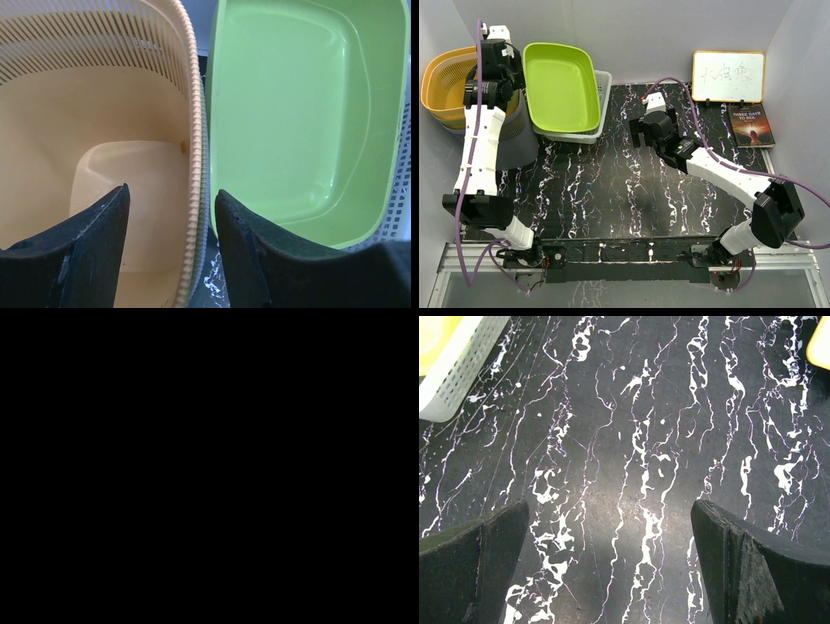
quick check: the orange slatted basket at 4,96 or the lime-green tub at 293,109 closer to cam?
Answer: The orange slatted basket
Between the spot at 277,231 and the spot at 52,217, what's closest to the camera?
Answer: The spot at 277,231
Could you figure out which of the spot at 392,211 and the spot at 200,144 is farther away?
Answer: The spot at 392,211
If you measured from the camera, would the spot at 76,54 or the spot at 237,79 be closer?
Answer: The spot at 76,54
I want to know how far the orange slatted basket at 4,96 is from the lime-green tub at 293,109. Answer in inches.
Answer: 15 inches
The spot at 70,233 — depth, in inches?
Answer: 3 inches
